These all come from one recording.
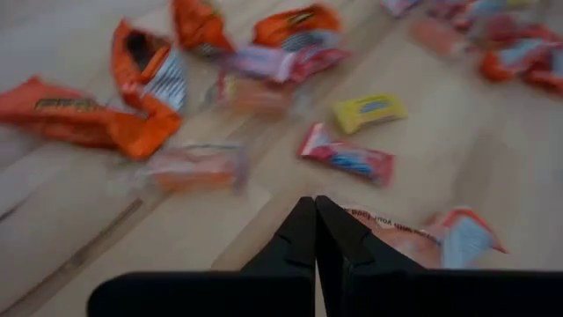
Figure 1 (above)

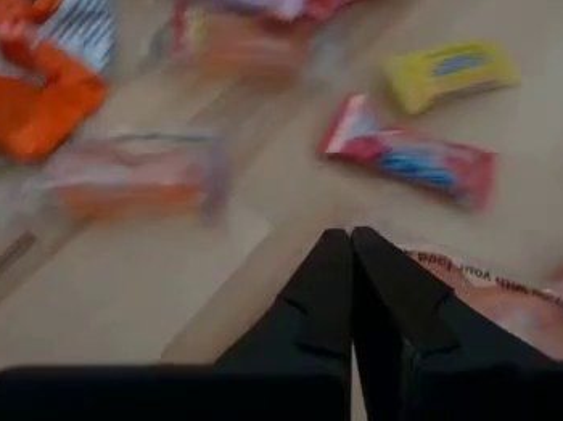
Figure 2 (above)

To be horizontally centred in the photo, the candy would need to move left.
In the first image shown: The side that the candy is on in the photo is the right.
